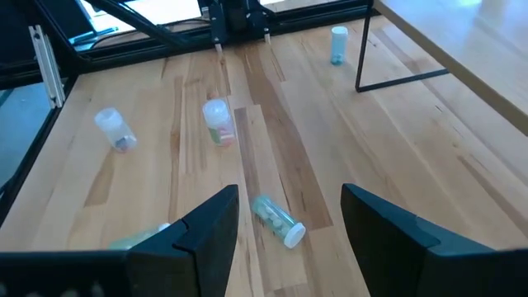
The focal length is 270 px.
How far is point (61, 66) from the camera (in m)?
0.531
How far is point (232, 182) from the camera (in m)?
0.342
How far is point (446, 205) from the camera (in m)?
0.295
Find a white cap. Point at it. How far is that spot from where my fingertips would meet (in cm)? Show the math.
Where the fingertips would meet: at (296, 194), depth ≈ 10.9 cm
White cap: at (295, 233), depth ≈ 27.1 cm
Ahead = object depth − fingertip depth = 27.1 − 10.9 = 16.2 cm
Right of the fingertips ≈ 1.5 cm
Down from the fingertips ≈ 6.7 cm
Total distance = √(ahead² + right² + down²) = √(16.2² + 1.5² + 6.7²) = 17.6 cm
